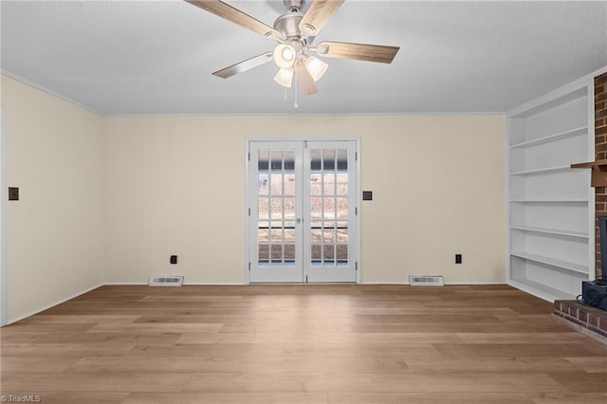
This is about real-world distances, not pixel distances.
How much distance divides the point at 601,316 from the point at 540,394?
1.29 meters

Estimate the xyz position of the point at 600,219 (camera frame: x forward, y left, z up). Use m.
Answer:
(3.24, -2.67, -0.16)

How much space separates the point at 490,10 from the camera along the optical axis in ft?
7.28

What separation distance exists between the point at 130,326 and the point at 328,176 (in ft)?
9.57

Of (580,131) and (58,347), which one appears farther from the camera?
(580,131)

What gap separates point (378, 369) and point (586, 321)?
1.94 m

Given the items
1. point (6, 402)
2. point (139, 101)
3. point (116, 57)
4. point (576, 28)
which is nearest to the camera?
point (6, 402)

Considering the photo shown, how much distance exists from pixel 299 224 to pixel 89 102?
9.74 feet

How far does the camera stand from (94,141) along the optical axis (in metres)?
4.70

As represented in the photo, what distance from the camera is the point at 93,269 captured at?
469 cm

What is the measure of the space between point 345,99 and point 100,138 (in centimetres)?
330

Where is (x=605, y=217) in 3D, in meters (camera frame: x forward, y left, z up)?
(3.18, -2.67, -0.14)

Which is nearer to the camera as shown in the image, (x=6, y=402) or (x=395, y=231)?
(x=6, y=402)

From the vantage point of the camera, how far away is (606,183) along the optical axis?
3.14m

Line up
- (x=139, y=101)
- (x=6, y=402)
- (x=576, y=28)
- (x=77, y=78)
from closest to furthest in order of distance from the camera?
1. (x=6, y=402)
2. (x=576, y=28)
3. (x=77, y=78)
4. (x=139, y=101)

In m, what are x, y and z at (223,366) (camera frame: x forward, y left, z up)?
(2.49, 0.55, -1.14)

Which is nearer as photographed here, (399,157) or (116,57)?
(116,57)

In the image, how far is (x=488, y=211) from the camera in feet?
15.9

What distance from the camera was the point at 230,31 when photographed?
252cm

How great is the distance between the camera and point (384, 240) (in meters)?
4.88

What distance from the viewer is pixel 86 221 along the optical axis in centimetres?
454

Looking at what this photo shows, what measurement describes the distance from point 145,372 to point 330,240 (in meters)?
2.95

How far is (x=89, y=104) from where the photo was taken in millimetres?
4395
